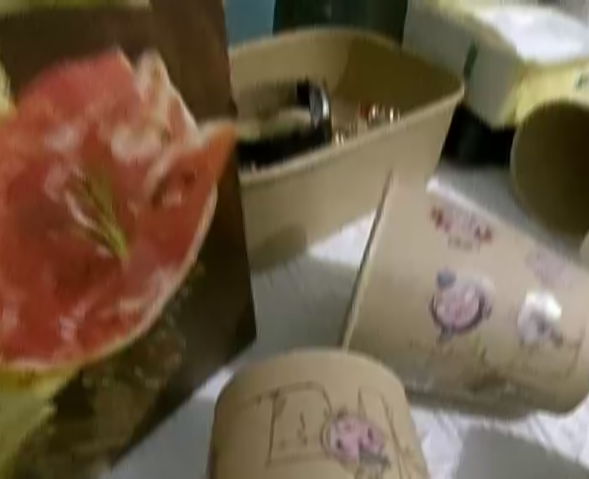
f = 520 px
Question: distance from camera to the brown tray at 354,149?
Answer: 8.1 inches

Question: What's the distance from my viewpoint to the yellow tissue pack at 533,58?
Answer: 8.7 inches

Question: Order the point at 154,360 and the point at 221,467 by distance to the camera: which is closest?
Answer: the point at 221,467

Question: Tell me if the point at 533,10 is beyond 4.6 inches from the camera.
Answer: yes

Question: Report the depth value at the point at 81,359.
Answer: 5.1 inches

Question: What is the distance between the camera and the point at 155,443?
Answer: 6.6 inches

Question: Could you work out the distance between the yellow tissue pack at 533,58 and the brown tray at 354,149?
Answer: 4.1 inches

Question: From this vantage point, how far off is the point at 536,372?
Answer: 5.6 inches

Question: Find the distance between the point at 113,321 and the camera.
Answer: 5.3 inches

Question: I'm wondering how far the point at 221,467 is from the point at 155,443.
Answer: 3.0 inches

